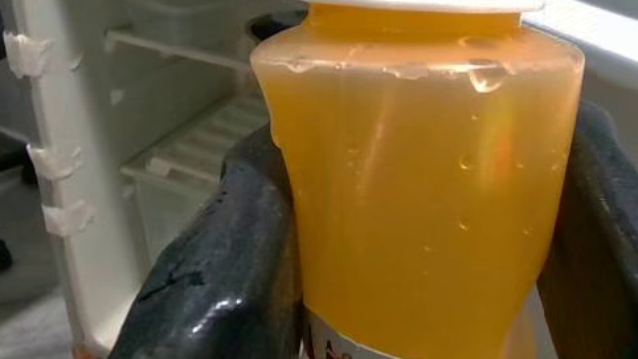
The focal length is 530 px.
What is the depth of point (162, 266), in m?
0.059
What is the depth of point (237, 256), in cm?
5.9
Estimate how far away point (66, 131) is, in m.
0.572
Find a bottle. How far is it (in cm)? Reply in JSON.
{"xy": [425, 110], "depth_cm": 6.0}
